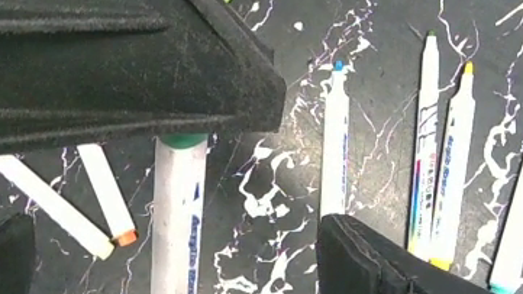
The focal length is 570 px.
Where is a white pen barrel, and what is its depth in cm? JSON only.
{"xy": [178, 167], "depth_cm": 13.8}
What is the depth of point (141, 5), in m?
0.112
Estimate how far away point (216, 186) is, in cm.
32.2
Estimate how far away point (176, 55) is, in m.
0.118
